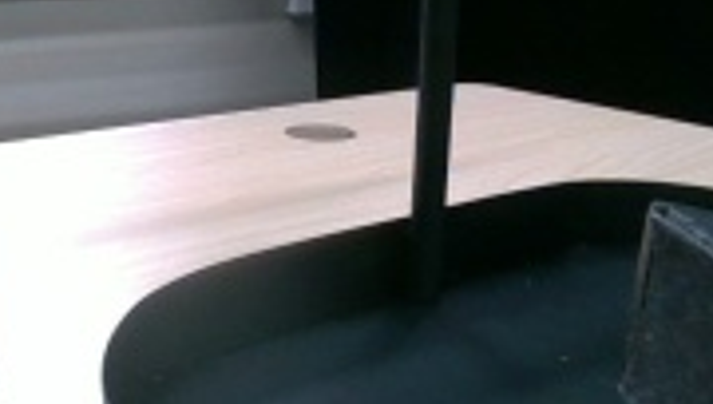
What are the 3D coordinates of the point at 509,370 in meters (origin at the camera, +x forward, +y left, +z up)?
(0.280, -0.046, -0.053)

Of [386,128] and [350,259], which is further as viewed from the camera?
[386,128]

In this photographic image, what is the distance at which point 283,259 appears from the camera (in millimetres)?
281

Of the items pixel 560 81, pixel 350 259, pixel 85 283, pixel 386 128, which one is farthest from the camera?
pixel 560 81

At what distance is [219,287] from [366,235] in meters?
0.06

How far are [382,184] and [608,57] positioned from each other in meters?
0.80

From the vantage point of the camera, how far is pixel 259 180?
0.48m

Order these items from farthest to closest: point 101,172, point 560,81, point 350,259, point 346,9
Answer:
point 346,9 > point 560,81 > point 101,172 > point 350,259

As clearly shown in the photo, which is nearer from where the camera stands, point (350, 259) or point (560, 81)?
point (350, 259)

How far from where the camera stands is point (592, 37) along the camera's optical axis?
120.4 centimetres

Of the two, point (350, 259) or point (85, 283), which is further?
point (85, 283)

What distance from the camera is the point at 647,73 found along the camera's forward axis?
3.782ft

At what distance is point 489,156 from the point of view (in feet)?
1.84

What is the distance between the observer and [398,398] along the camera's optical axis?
10.12 inches

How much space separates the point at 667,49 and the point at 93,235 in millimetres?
919

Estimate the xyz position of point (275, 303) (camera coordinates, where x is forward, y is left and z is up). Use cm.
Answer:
(28.4, 2.8, -3.3)

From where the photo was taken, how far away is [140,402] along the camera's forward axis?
234mm

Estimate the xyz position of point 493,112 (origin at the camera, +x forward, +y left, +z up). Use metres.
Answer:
(0.676, -0.100, 0.068)

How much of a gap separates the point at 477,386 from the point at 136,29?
4.568 feet

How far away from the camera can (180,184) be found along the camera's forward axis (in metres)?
0.46

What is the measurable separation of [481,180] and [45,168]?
25.2cm

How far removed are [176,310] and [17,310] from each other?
8.9 cm

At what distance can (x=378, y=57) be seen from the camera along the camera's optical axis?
1.69m
